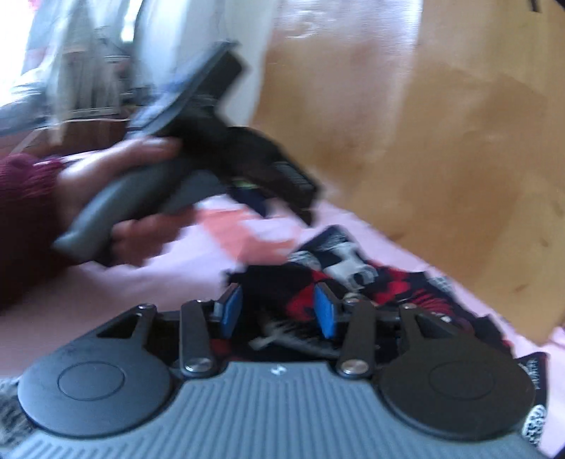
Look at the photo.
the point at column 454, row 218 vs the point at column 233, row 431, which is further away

the point at column 454, row 218

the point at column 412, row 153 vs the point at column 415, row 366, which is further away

the point at column 412, row 153

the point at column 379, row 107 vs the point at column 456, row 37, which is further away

the point at column 379, row 107

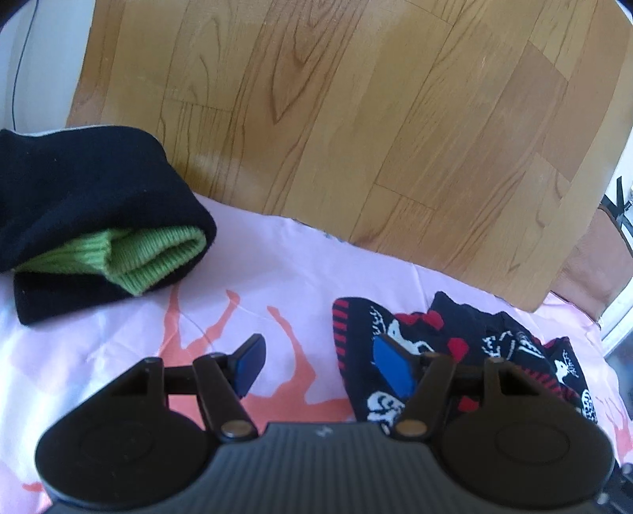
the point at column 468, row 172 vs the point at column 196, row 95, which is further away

the point at column 468, row 172

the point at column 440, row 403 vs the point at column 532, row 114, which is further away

the point at column 532, row 114

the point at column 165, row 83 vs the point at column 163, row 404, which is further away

the point at column 165, row 83

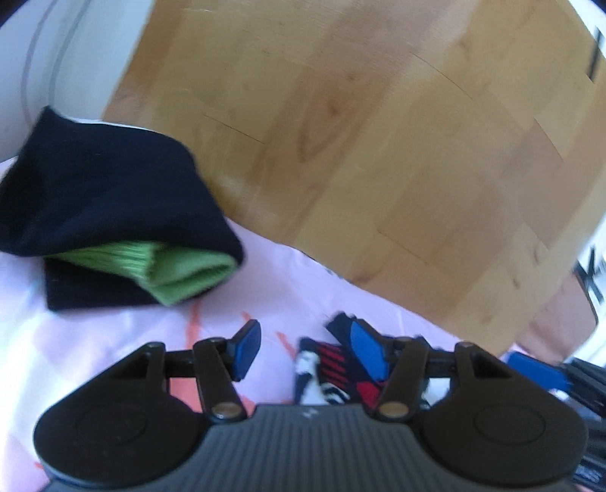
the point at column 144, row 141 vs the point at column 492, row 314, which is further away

the point at column 492, row 314

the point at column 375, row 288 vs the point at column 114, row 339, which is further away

the point at column 375, row 288

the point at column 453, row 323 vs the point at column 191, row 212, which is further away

the point at column 453, row 323

